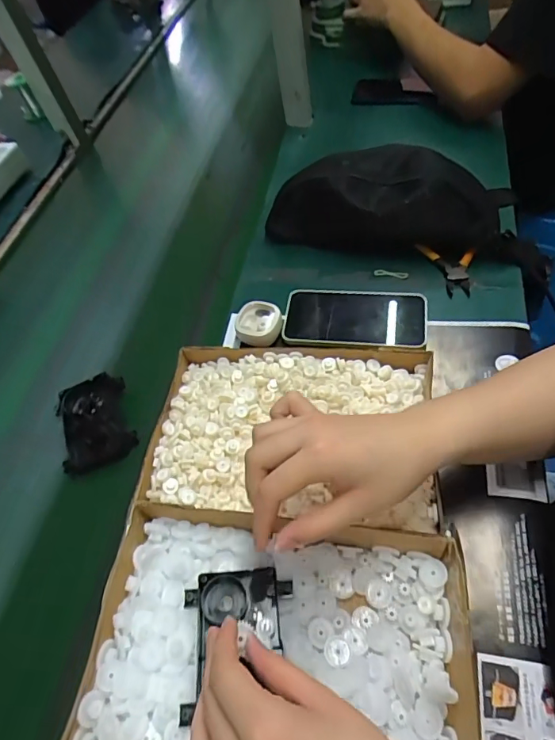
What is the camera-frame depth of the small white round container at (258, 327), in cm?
53.3
